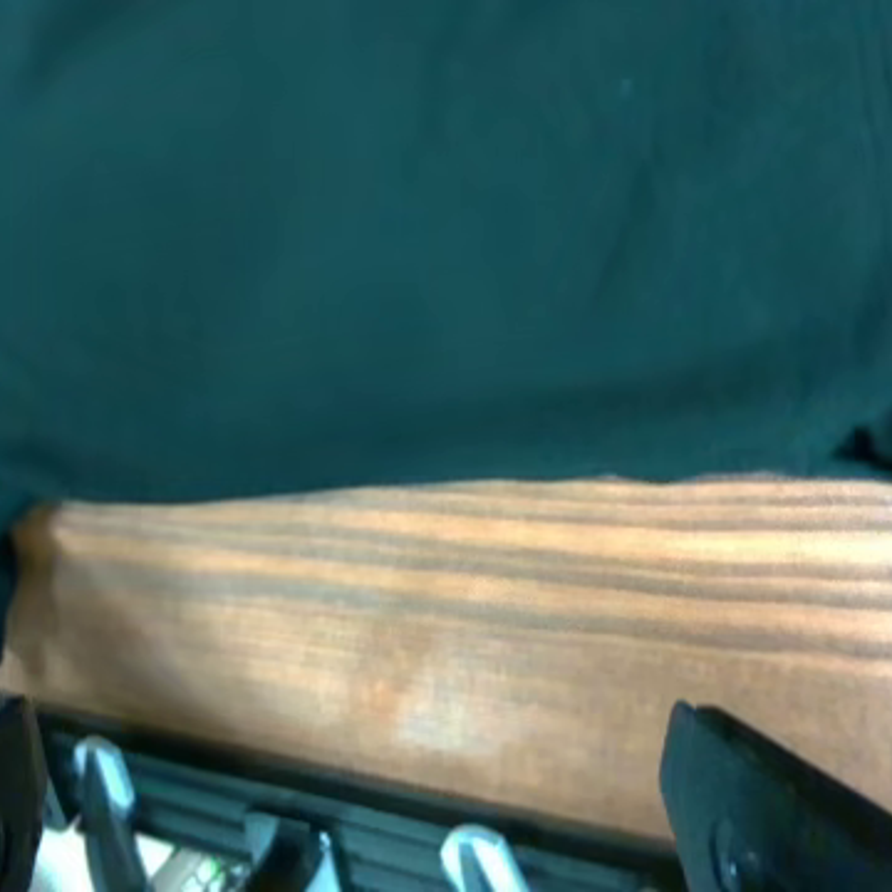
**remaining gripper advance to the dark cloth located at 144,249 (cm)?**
23 cm

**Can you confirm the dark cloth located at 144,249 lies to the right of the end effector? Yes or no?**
No

